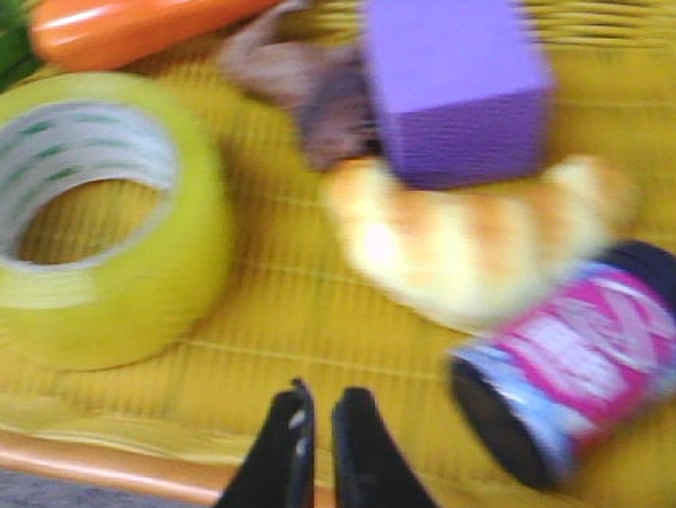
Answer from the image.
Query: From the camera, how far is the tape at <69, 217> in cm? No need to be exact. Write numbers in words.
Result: Thirty-four centimetres
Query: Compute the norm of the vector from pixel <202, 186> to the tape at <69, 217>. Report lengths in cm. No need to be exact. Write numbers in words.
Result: Nine centimetres
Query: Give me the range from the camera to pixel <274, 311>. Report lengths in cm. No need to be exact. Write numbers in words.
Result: Thirty-one centimetres
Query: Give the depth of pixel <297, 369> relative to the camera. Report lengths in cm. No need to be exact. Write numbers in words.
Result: Thirty centimetres
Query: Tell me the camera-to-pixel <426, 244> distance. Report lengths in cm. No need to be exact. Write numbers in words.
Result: Twenty-eight centimetres
